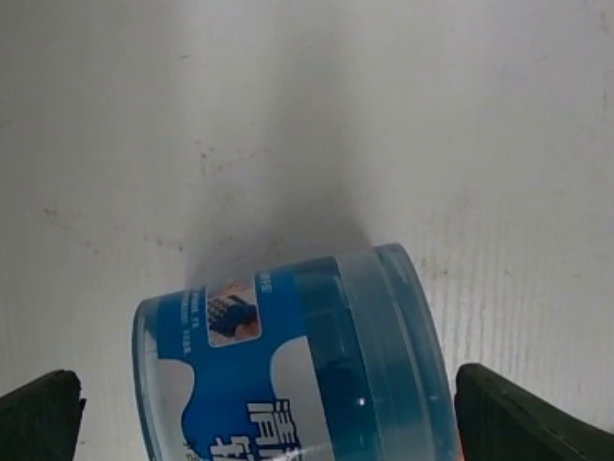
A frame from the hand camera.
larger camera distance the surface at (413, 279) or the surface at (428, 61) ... the surface at (428, 61)
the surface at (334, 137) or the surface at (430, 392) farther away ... the surface at (334, 137)
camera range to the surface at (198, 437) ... 13.8 centimeters
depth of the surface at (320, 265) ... 16.3 centimeters
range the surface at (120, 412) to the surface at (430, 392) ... 10.7 centimeters
